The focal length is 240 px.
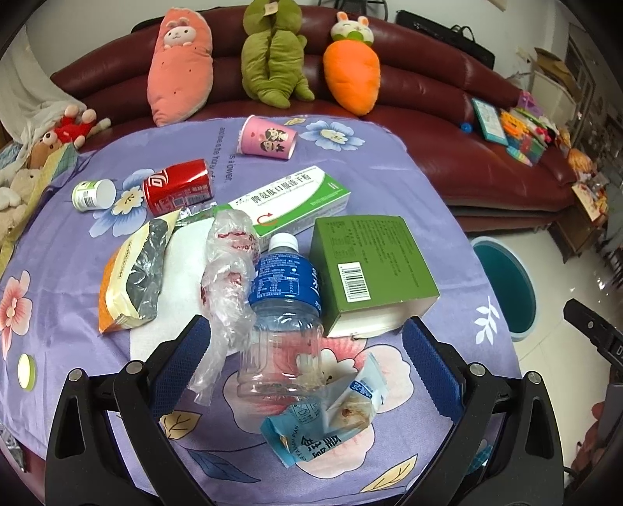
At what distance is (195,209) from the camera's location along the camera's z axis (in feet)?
0.99

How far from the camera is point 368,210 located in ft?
1.07

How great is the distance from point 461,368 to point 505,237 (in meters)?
1.54

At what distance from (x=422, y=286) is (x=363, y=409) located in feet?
0.36

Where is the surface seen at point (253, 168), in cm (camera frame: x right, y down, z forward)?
(-8.4, -13.9, 36.9)

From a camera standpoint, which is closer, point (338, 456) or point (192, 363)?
point (192, 363)

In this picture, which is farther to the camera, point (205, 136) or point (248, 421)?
point (205, 136)

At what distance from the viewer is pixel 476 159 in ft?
2.14

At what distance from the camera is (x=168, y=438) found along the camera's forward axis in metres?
0.14

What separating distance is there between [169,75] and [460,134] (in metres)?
1.22

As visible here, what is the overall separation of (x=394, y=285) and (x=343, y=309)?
0.05 metres

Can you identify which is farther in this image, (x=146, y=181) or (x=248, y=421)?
(x=146, y=181)

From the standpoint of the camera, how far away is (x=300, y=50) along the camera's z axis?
24.97 inches

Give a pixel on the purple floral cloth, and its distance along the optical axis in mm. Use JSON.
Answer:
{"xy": [389, 175], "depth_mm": 387}

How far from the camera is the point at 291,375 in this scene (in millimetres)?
144

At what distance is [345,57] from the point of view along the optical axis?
2.210 feet

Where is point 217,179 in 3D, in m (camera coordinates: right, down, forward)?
(-0.137, -0.117, 0.347)

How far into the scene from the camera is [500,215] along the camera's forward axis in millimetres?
803

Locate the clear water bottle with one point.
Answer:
(282,308)
